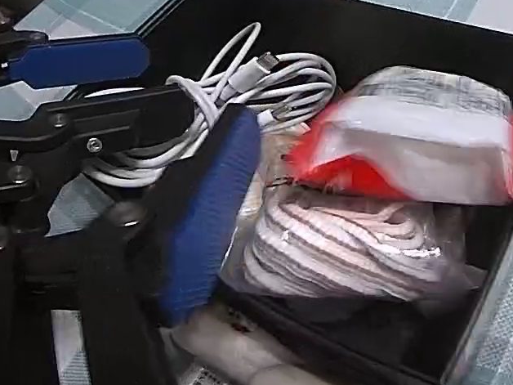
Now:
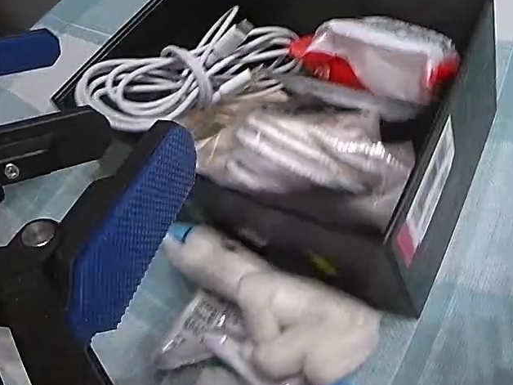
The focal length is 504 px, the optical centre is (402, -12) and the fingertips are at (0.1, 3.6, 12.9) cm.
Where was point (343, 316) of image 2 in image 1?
out of view
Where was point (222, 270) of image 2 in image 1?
[232, 357]
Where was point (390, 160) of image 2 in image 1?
[451, 266]
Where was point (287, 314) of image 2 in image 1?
out of view
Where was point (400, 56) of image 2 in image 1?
[468, 148]
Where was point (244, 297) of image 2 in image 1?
out of view
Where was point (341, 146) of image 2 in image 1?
[390, 251]
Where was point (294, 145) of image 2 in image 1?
[332, 248]
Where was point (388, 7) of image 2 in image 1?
[445, 49]
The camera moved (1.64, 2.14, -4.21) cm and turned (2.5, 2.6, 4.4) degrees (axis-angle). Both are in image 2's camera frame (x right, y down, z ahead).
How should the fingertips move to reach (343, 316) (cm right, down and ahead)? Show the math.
In image 1: out of view, so can't triangulate
Depth ≈ 13.8 cm
Right of the camera ≈ -1.9 cm
Down from the camera ≈ 10.7 cm
Offset = (right, down, depth) - fingertips = (-1.9, 10.7, 13.8) - (0.1, 3.6, 12.9) = (-2.0, 7.1, 0.9) cm
Between the fingers? no
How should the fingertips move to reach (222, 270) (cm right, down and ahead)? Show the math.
In image 1: (232, 357)
Lens distortion: too large to triangulate
Depth ≈ 15.5 cm
Right of the camera ≈ -6.6 cm
Down from the camera ≈ 10.4 cm
Offset = (right, down, depth) - fingertips = (-6.6, 10.4, 15.5) - (0.1, 3.6, 12.9) = (-6.7, 6.8, 2.6) cm
Between the fingers? no
